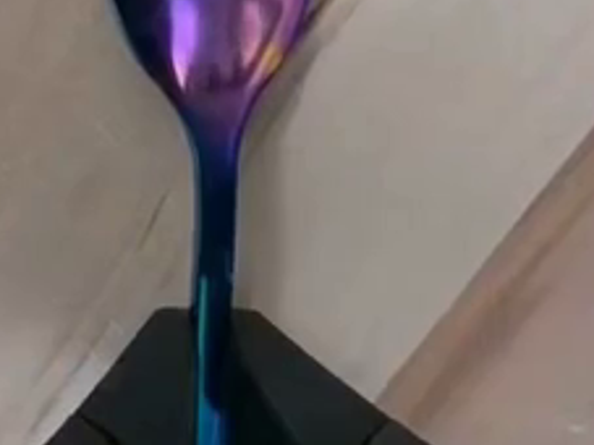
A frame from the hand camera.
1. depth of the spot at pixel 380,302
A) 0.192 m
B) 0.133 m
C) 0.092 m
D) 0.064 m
C) 0.092 m
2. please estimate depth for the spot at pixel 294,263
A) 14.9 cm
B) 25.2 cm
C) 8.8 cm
C) 8.8 cm
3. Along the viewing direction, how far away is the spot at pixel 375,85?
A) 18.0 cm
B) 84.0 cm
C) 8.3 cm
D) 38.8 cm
C) 8.3 cm
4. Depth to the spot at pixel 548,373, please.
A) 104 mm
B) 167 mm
A) 104 mm
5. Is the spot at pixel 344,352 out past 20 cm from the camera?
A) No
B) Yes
A) No
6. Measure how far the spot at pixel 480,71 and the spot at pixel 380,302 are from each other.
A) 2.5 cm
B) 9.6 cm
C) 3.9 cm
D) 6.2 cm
A) 2.5 cm
